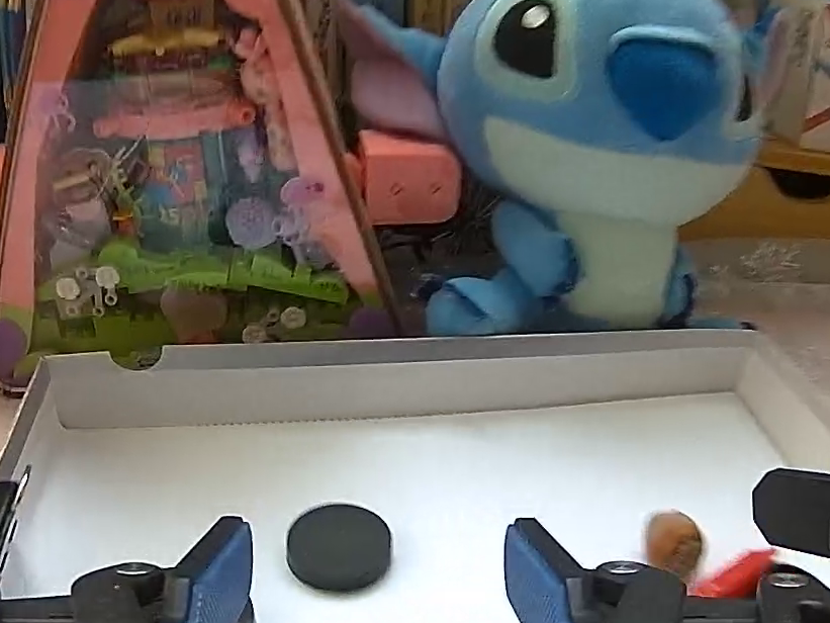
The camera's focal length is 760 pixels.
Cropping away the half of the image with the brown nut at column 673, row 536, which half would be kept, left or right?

left

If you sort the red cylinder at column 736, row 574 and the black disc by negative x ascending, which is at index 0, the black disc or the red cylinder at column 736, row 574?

the red cylinder

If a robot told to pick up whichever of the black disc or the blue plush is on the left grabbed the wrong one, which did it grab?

the blue plush

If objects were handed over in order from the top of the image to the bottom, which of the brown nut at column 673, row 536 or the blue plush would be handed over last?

the brown nut

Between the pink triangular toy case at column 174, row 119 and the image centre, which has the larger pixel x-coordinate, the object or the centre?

the centre

